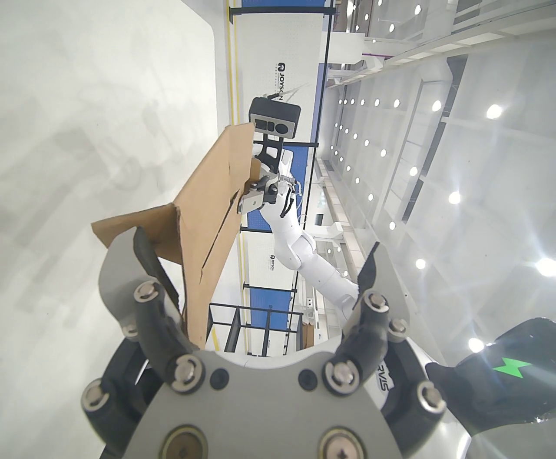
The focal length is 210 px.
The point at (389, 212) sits 16 feet from the camera.
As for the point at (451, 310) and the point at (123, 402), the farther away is the point at (451, 310).
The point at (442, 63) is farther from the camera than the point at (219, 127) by 3 feet.
